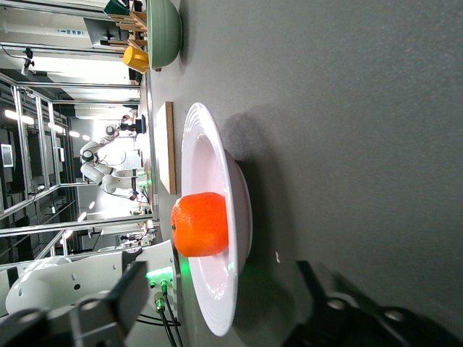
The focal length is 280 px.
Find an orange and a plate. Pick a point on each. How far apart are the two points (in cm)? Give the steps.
Orange: at (200, 228), depth ≈ 26.2 cm
Plate: at (210, 169), depth ≈ 31.4 cm
Offset across the image ≈ 5.6 cm
Depth offset = 31.4 - 26.2 = 5.2 cm
Straight-line distance = √(offset across the image² + depth offset²) = √(5.6² + 5.2²) = 7.6 cm
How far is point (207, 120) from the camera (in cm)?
21.0
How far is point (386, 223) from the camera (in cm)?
11.1
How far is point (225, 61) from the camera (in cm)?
28.8
